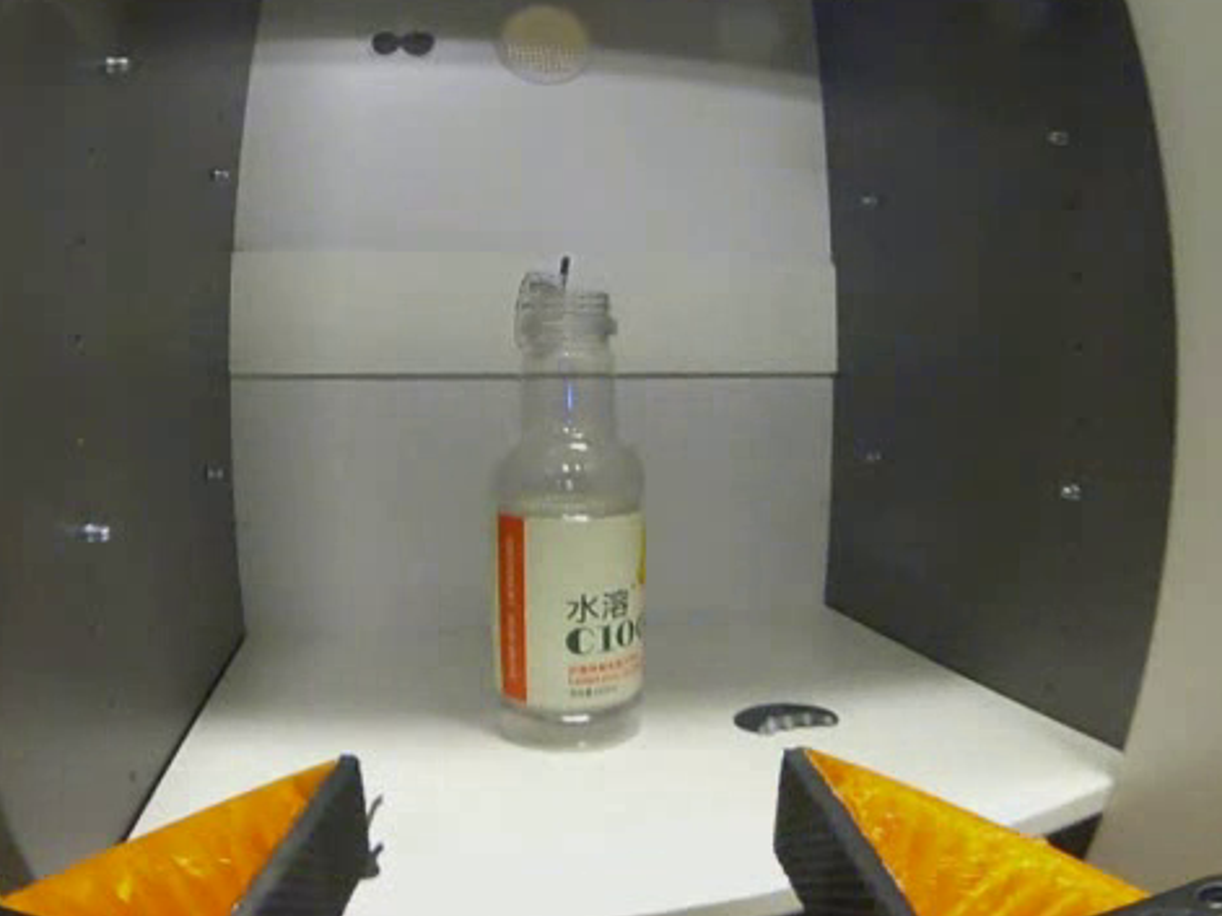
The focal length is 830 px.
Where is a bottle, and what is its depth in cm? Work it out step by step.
Location: (564, 483)
Endpoints: (494, 500), (642, 500)
Span in the image = 642 - 494 = 148 px
True span ~ 5.3 cm
Distance = focal length * true span / span in the image = 830 * 5.3 / 148 = 29.7 cm
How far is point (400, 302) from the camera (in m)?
0.41
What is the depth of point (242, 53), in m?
0.37
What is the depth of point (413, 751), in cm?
28.4
